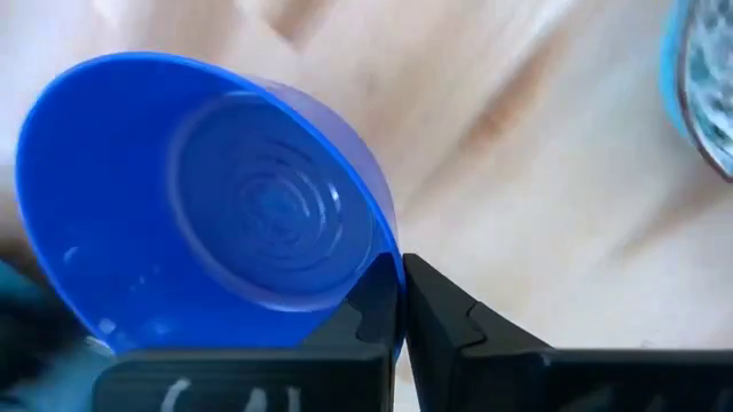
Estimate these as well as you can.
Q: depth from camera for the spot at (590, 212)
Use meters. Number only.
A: 0.190
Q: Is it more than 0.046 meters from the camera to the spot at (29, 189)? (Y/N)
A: Y
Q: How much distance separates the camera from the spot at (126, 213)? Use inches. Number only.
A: 5.1
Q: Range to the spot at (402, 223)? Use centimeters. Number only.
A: 20.1
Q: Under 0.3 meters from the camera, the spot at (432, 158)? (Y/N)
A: Y
